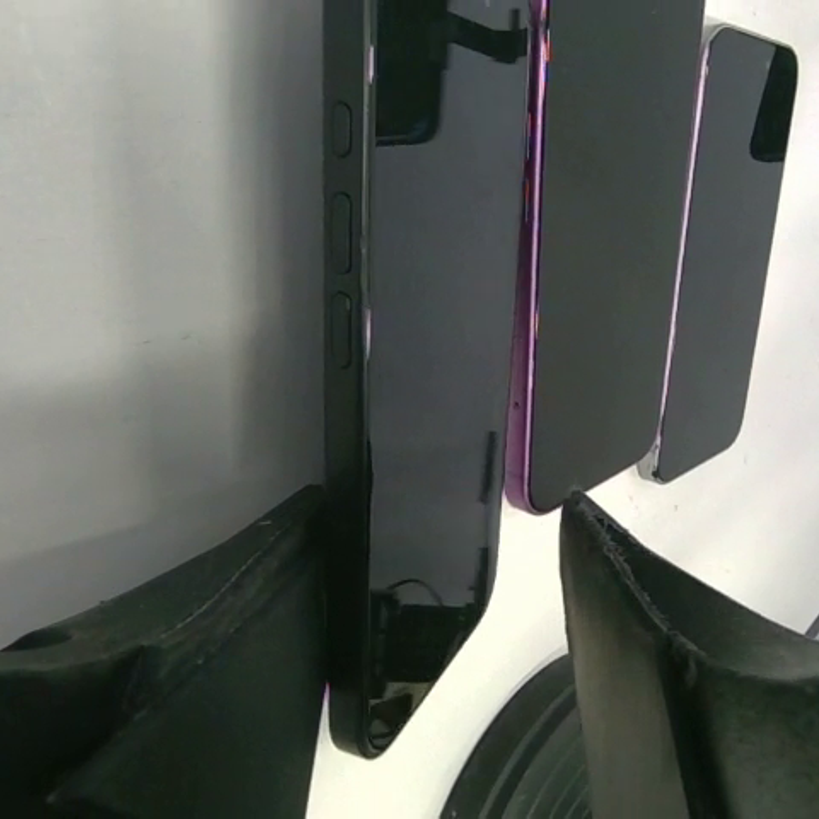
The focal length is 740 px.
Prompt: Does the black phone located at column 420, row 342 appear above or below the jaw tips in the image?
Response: above

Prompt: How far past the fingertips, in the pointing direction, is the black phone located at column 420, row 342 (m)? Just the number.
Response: 0.013

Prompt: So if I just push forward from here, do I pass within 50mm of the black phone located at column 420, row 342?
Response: yep

